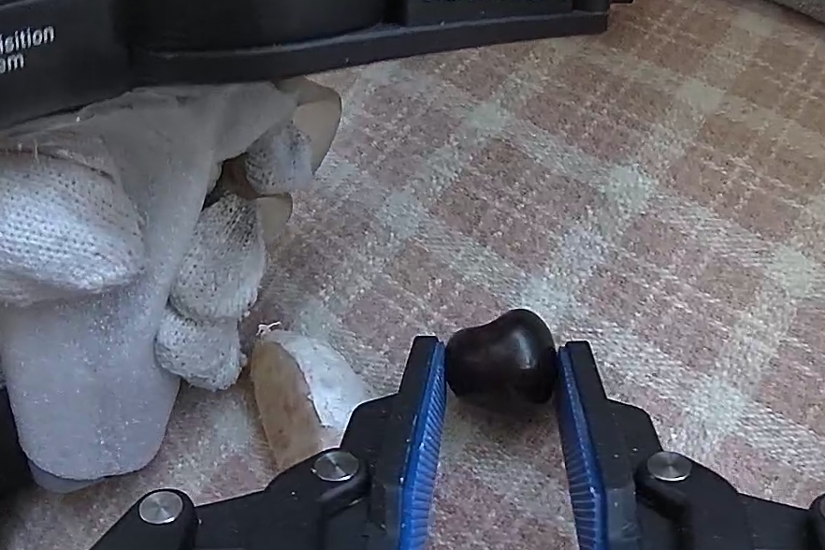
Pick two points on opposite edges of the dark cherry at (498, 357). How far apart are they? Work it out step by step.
Physical span: about 2.0 cm
Edge pixels: (487, 323), (516, 410)
Apparent span = sqrt((516 - 487)^2 + (410 - 323)^2) = 92 px
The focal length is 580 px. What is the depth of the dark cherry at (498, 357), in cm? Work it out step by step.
Distance from the camera = focal length * physical span / apparent span = 580 * 2.0 / 92 = 12.6 cm
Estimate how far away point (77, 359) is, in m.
0.10
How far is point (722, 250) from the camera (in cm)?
13.7
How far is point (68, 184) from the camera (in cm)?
7.9
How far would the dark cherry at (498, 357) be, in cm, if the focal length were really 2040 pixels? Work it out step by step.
Distance from the camera = focal length * physical span / apparent span = 2040 * 2.0 / 92 = 44.3 cm
